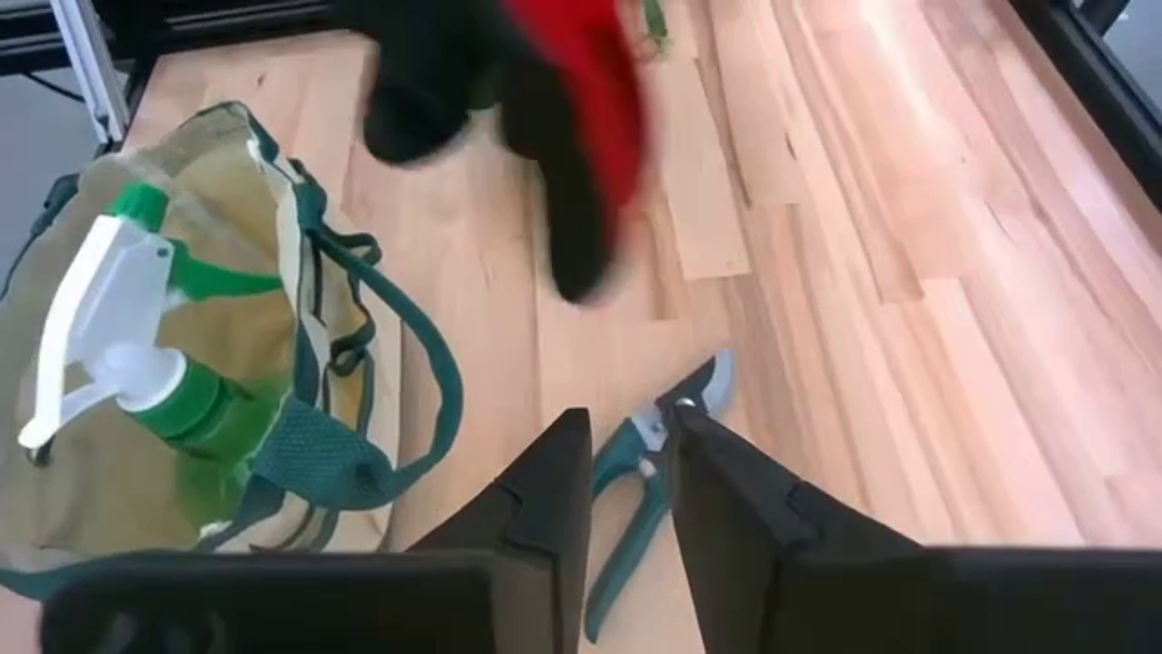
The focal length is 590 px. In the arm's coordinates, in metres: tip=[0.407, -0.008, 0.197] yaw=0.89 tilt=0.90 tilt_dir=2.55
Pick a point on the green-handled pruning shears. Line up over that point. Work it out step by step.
Green-handled pruning shears: pixel (627, 551)
Going straight down, the gripper lands at: (642, 585)
Offset right in the image ~ -0.006 m
Offset up in the image ~ 0.014 m
Image right, in the arm's axes = (cos(yaw), sin(yaw)) = (cos(0.89), sin(0.89)) = (0.629, 0.777)
Image up, in the arm's axes = (-sin(yaw), cos(yaw)) = (-0.777, 0.629)
Move = offset right * image right + offset up * image up = -0.006 * (0.629, 0.777) + 0.014 * (-0.777, 0.629) = (-0.015, 0.004) m
Target = tip + move = (0.407, -0.008) + (-0.015, 0.004) = (0.392, -0.004) m
Length of the move = sqrt((-0.015)**2 + 0.004**2) = 0.016 m
Lined up before moving (within 0.02 m)? 0.016 < 0.02, so yes
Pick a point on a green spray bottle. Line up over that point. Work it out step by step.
Green spray bottle: pixel (135, 364)
Going straight down, the gripper lands at: (642, 585)
Offset right in the image ~ -0.172 m
Offset up in the image ~ 0.054 m
Image right, in the arm's axes = (cos(yaw), sin(yaw)) = (cos(0.89), sin(0.89)) = (0.629, 0.777)
Image up, in the arm's axes = (-sin(yaw), cos(yaw)) = (-0.777, 0.629)
Move = offset right * image right + offset up * image up = -0.172 * (0.629, 0.777) + 0.054 * (-0.777, 0.629) = (-0.150, -0.100) m
Target = tip + move = (0.407, -0.008) + (-0.150, -0.100) = (0.257, -0.108) m
Length of the move = sqrt((-0.150)**2 + (-0.100)**2) = 0.180 m
Lined up before moving (within 0.02 m)? 0.180 >= 0.02, so no
